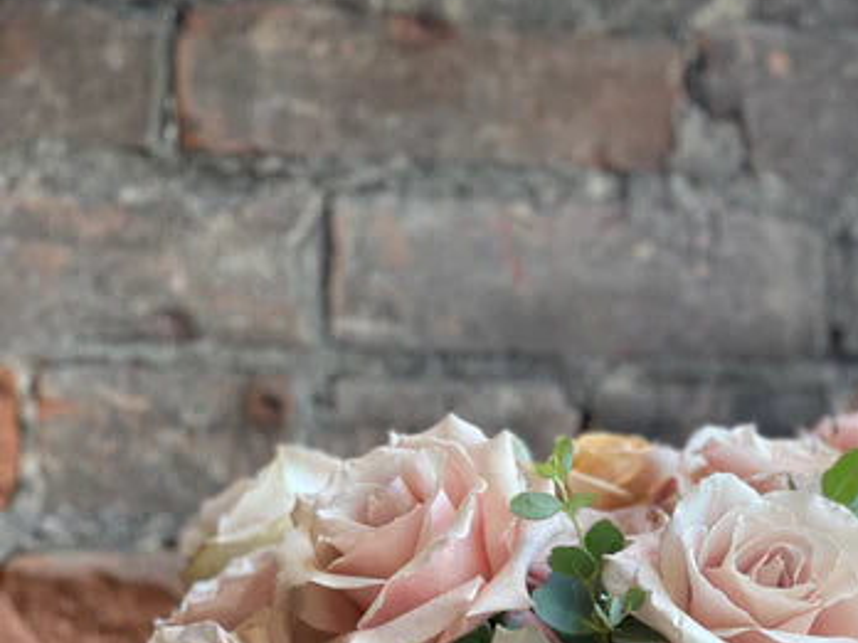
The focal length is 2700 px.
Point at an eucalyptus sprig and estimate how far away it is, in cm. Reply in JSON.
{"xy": [585, 577], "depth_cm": 91.1}
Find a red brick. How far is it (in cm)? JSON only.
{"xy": [420, 89], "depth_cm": 118.3}
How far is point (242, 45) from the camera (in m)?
1.18
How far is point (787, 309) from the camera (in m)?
1.20
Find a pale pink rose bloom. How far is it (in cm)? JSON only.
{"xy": [772, 592], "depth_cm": 87.0}
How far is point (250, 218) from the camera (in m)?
1.18
